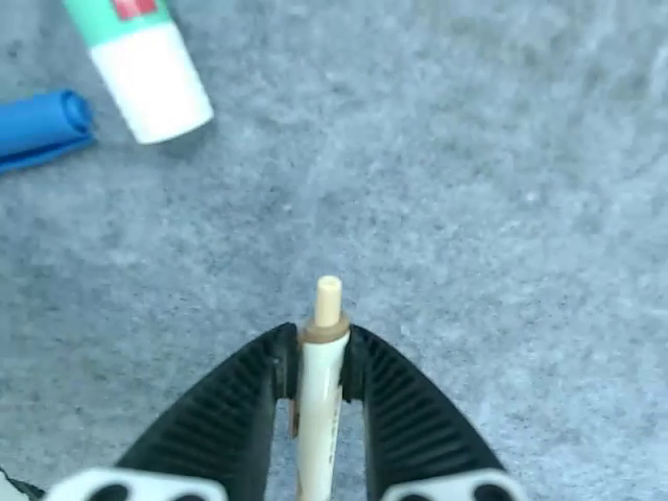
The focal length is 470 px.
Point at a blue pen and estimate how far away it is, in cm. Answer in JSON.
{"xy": [38, 124], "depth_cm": 12.1}
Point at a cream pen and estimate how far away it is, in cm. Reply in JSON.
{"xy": [326, 313], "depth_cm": 11.9}
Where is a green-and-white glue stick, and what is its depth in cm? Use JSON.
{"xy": [142, 57], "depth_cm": 10.6}
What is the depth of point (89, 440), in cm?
19.3
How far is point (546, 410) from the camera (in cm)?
18.1
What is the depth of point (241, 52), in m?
0.120
